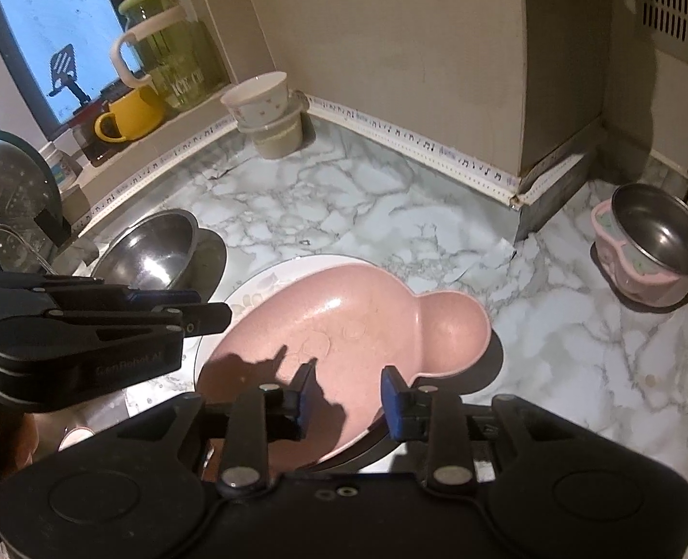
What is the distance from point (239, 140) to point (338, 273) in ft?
1.404

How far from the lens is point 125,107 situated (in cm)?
46.6

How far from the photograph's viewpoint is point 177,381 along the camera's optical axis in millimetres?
343

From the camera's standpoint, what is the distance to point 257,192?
52.8 cm

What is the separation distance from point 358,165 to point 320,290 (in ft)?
0.845

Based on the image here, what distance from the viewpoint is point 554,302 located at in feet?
1.002

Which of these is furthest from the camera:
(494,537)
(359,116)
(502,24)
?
(359,116)

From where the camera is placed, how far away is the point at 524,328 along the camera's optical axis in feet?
0.975

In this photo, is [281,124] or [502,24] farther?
[281,124]

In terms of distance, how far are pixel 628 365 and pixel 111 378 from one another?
0.370 meters

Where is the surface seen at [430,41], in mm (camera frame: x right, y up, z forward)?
(82, 228, 283)

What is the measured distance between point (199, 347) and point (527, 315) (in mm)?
312

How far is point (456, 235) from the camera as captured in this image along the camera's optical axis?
38.5 centimetres

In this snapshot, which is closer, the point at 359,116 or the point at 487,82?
the point at 487,82

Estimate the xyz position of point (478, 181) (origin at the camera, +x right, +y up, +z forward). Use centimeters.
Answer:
(14.0, 10.2, 34.8)

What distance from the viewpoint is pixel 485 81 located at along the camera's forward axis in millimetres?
269

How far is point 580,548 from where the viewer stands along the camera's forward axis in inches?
1.27

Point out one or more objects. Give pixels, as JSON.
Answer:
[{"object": "metal colander", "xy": [4, 182]}, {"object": "green glass pitcher", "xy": [173, 57]}, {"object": "window", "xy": [52, 33]}]
